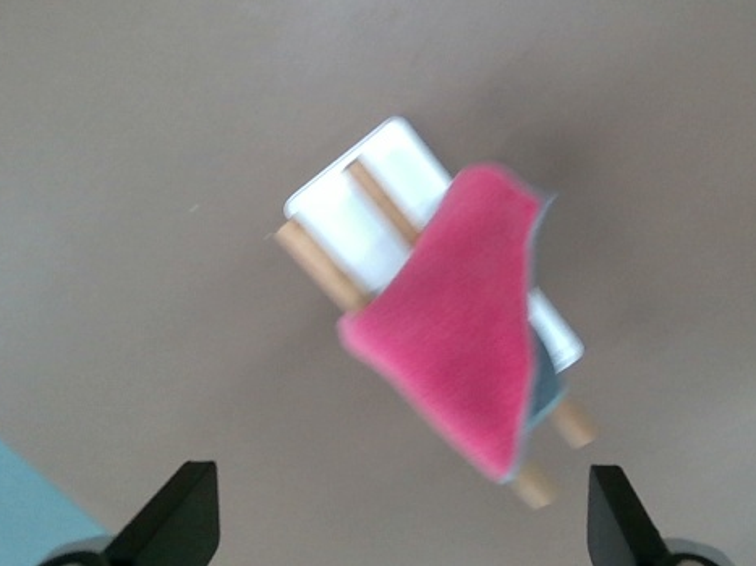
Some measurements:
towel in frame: YES
